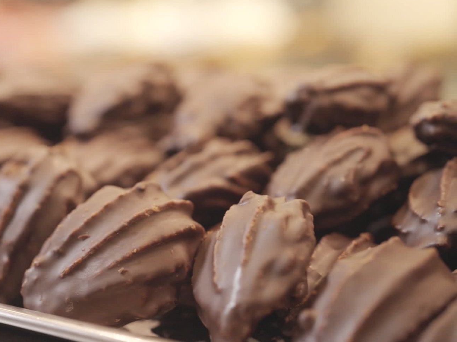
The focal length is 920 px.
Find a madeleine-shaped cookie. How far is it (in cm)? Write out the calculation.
Pixel: (115, 257)
Edge pixels: (24, 303), (191, 219)
Size in pixels = √((191 - 24)² + (303 - 219)²) = 187 px
Actual size ≈ 6.0 cm
Depth = focal length × actual size / size in pixels = 920 × 6.0 / 187 = 29.5 cm
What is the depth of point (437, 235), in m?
0.292
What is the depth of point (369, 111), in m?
0.350
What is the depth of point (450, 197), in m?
0.296
